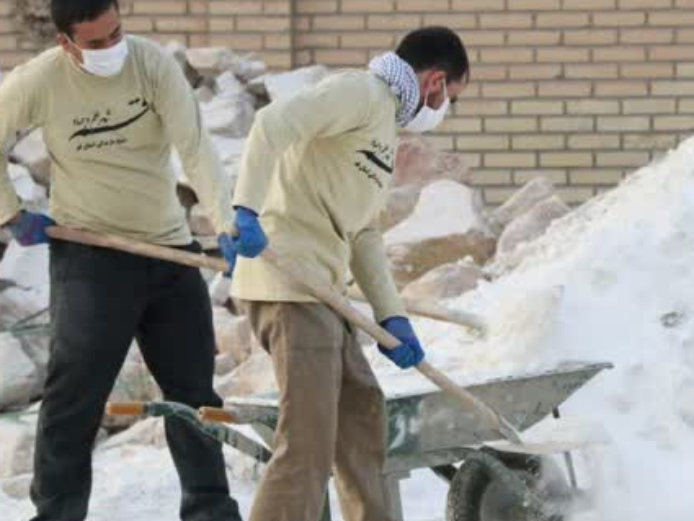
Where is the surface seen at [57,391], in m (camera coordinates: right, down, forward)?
(-0.85, 0.38, 10.68)

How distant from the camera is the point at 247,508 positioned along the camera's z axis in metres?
13.0

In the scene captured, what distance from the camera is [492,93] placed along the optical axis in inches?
852

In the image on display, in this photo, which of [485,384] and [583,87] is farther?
[583,87]

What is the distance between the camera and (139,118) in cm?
1087

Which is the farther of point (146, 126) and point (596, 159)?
point (596, 159)

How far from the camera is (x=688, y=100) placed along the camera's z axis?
2163 cm

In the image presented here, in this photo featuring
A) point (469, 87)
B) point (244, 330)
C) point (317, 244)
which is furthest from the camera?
point (469, 87)

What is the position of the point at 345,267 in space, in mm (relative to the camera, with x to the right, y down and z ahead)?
(-4, 17, 9510)

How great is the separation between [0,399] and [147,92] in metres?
4.79

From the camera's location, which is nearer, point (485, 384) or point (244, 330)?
point (485, 384)

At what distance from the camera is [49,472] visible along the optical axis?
10.7 meters

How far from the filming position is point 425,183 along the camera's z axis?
19.3 meters

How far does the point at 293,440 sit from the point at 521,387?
147 cm

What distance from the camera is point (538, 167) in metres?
21.7

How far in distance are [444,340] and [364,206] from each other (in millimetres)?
5022

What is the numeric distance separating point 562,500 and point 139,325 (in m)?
1.43

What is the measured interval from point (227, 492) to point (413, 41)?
2.09 metres

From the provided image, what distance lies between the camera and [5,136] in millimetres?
10947

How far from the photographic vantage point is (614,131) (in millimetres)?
21674

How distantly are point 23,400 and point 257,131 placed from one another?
22.8ft

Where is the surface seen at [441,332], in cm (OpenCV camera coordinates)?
(38, 29, 1478)

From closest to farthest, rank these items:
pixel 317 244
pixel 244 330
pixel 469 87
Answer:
pixel 317 244
pixel 244 330
pixel 469 87
